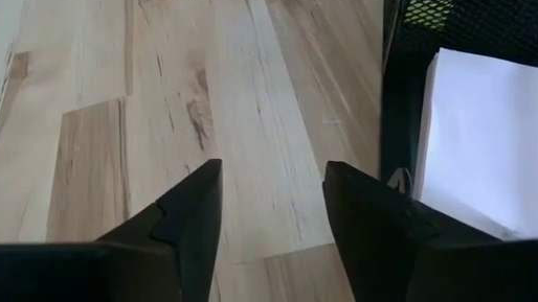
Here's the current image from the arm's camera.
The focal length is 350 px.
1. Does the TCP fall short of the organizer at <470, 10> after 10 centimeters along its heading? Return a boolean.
False
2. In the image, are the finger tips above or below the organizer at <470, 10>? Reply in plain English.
The finger tips appear below the organizer at <470, 10> in the image.
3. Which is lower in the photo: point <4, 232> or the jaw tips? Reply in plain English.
In the photo, point <4, 232> appears lower than the jaw tips.
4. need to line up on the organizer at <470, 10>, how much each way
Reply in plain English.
Shift 8.0 centimeters right and 4.7 centimeters up.
